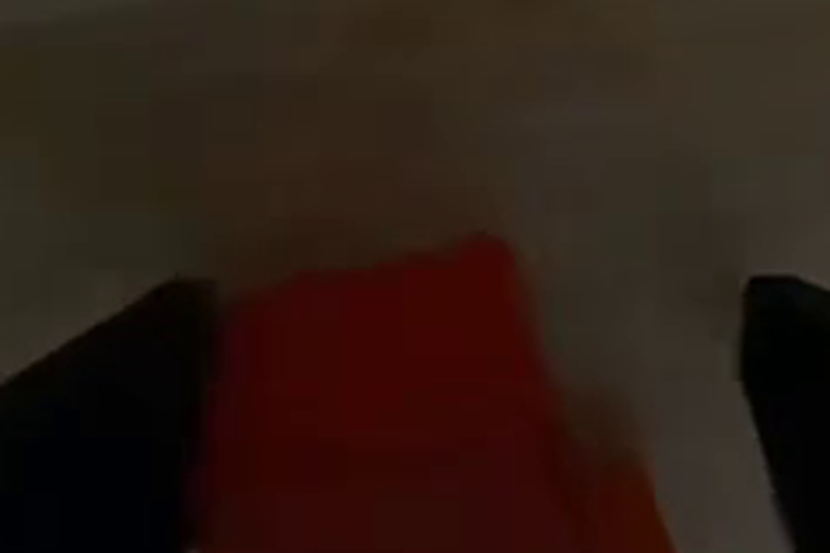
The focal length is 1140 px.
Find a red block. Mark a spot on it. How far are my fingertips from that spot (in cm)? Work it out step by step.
Where the fingertips would meet: at (488, 324), depth ≈ 11.0 cm
Red block: at (411, 484), depth ≈ 8.8 cm
Ahead = object depth - fingertip depth = 8.8 - 11.0 = -2.2 cm
Right of the fingertips ≈ -0.8 cm
Down from the fingertips ≈ 0.9 cm
Straight-line distance = √(ahead² + right² + down²) = √((-2.2)² + (-0.8)² + 0.9²) = 2.5 cm
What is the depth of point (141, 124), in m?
0.108
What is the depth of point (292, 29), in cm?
10.5
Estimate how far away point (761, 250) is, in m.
0.115
